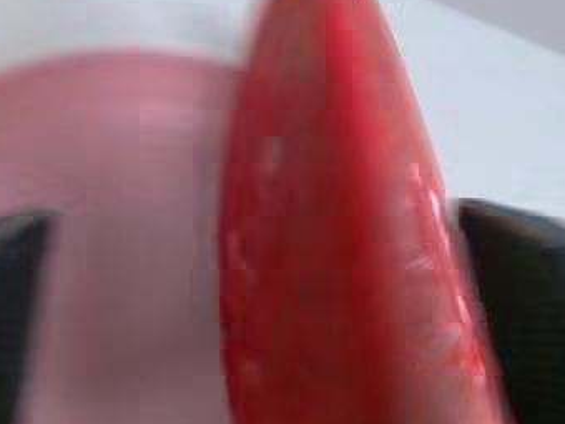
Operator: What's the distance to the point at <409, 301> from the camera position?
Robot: 91 mm.
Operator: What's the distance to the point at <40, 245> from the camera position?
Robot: 91 mm.
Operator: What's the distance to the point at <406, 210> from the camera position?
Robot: 97 mm.
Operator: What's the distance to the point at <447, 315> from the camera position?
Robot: 91 mm.
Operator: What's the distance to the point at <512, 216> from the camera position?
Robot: 91 mm.
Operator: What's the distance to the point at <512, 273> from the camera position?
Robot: 87 mm.
